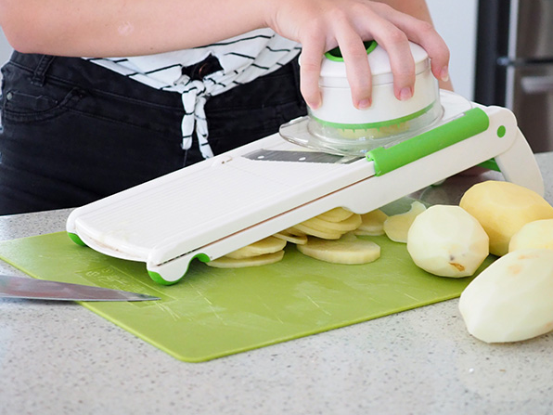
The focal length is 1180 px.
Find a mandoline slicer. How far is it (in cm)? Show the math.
Location: (293, 189)
Endpoints: (70, 238), (520, 134)
Apparent span = √((520 − 70)² + (238 − 134)²) = 462 px
Actual span ≈ 37.7 cm
Distance from the camera = focal length × actual span ÷ apparent span = 1180 × 37.7 ÷ 462 = 96.3 cm
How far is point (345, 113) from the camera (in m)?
0.966
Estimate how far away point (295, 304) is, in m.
0.872
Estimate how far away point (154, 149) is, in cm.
126.3
